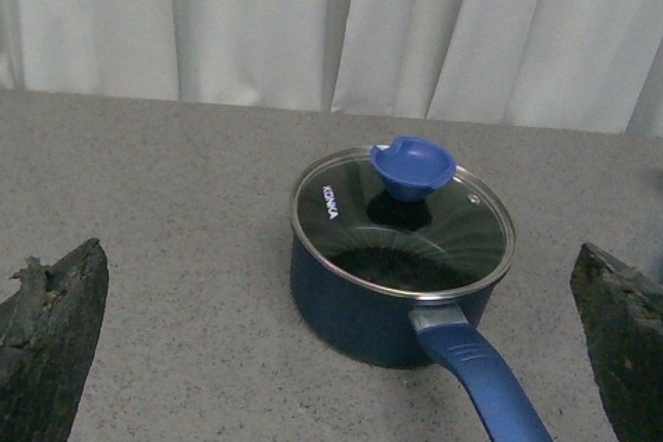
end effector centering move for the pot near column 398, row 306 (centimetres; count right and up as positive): (6, -19)
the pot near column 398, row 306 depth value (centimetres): 36
